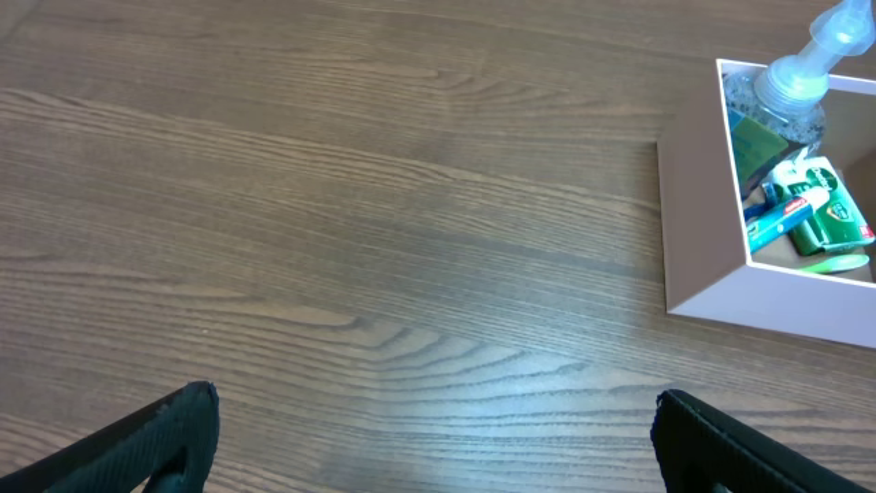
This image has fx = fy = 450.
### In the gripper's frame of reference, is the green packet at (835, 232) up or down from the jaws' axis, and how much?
Down by 81 mm

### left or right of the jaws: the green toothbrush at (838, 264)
Right

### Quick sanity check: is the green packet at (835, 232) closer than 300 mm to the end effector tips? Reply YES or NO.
NO

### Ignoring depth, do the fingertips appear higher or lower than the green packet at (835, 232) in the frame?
Lower

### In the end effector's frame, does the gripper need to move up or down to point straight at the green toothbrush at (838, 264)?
Down

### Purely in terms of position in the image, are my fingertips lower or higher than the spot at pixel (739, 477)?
Higher

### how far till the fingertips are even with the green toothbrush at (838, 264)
261 mm

